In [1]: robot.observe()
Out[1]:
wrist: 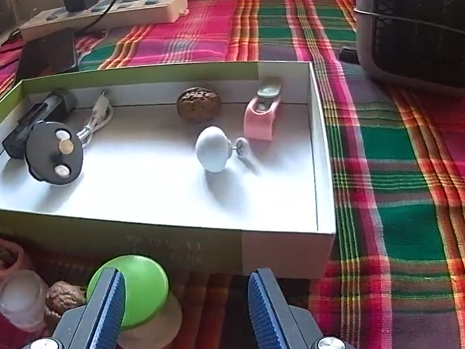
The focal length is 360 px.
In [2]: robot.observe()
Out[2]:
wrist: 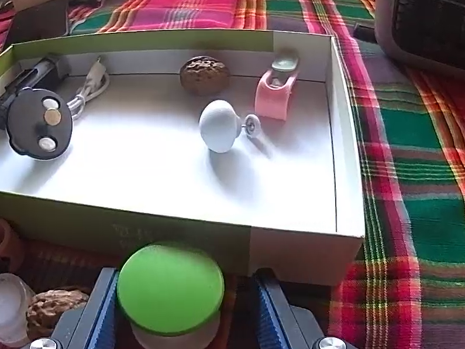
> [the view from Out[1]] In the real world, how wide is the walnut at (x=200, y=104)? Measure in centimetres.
3.0
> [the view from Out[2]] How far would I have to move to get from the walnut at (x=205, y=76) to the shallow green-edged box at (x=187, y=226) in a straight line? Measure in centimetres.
11.4
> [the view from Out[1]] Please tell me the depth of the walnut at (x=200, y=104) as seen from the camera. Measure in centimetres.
23.3
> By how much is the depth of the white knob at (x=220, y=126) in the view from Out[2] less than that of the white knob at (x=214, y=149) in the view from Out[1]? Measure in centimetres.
2.9
